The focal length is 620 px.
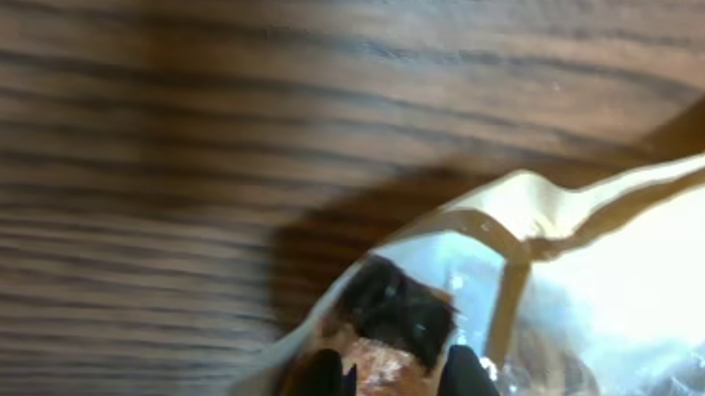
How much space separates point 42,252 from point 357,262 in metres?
0.059

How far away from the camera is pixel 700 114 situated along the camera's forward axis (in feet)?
0.410

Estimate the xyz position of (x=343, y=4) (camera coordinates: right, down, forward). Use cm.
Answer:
(-0.1, -3.5, 11.1)

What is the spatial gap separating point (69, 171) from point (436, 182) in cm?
6.9

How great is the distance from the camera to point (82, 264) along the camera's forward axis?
120 mm

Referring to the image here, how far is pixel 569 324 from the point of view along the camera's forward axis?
0.393 ft

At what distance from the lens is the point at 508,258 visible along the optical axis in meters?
0.116

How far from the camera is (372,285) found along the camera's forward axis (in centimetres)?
10.5

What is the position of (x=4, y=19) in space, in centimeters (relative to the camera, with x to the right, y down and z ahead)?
(-5.9, -3.1, 10.6)

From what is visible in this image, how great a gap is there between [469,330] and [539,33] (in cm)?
5.8

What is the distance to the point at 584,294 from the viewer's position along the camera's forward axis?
12.0 centimetres

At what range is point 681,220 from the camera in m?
0.122

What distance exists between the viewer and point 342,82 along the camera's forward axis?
11.6cm

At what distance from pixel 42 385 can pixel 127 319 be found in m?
0.022

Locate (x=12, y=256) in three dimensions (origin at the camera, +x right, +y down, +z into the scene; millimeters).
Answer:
(-63, 11, 118)

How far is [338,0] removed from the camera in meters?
0.111

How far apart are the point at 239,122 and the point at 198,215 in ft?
0.065

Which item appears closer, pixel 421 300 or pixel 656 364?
pixel 421 300

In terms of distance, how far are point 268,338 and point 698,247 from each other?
90 mm
